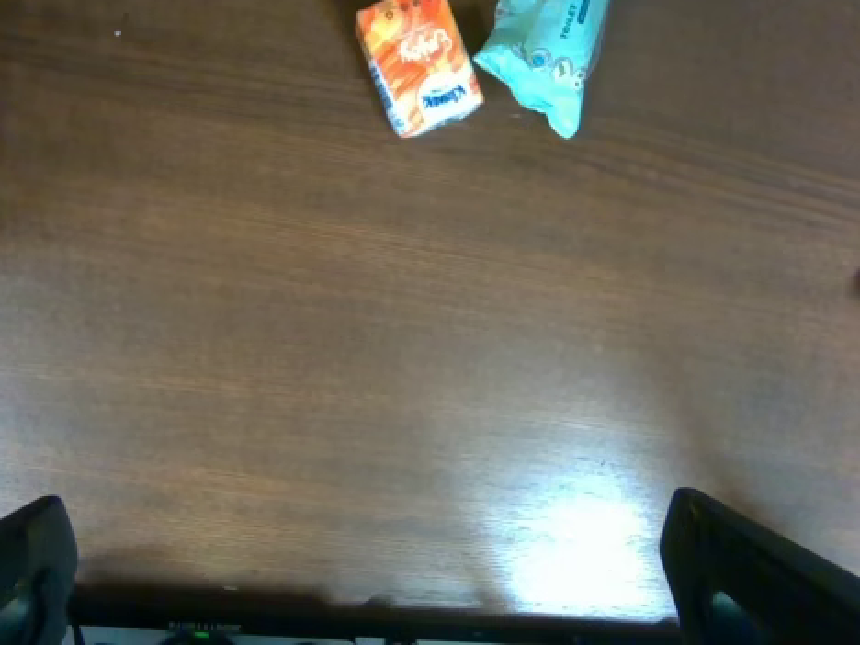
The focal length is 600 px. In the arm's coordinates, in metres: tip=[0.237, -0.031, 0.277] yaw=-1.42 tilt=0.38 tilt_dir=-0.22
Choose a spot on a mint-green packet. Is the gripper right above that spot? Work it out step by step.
Mint-green packet: pixel (541, 50)
Where the gripper would land: (304, 322)
Gap right in the image ≈ 0.132 m
Gap up in the image ≈ 0.161 m
Image right, in the arm's axes = (cos(yaw), sin(yaw)) = (cos(-1.42), sin(-1.42)) = (0.150, -0.989)
Image up, in the arm's axes = (-sin(yaw), cos(yaw)) = (0.989, 0.150)
Move = gap right × image right + gap up × image up = 0.132 × (0.150, -0.989) + 0.161 × (0.989, 0.150) = (0.179, -0.106) m
New position = tip + move = (0.237, -0.031) + (0.179, -0.106) = (0.416, -0.137) m
Distance to move = √(0.179² + (-0.106)²) = 0.208 m
Lined up (within 0.02 m)? 0.208 ≥ 0.02, so no
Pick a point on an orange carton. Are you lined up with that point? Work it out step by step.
Orange carton: pixel (405, 28)
Where the gripper would land: (304, 322)
Gap right in the image ≈ 0.056 m
Gap up in the image ≈ 0.173 m
Image right, in the arm's axes = (cos(yaw), sin(yaw)) = (cos(-1.42), sin(-1.42)) = (0.150, -0.989)
Image up, in the arm's axes = (-sin(yaw), cos(yaw)) = (0.989, 0.150)
Move = gap right × image right + gap up × image up = 0.056 × (0.150, -0.989) + 0.173 × (0.989, 0.150) = (0.179, -0.029) m
New position = tip + move = (0.237, -0.031) + (0.179, -0.029) = (0.416, -0.060) m
Distance to move = √(0.179² + (-0.029)²) = 0.181 m
Lined up (within 0.02 m)? 0.181 ≥ 0.02, so no
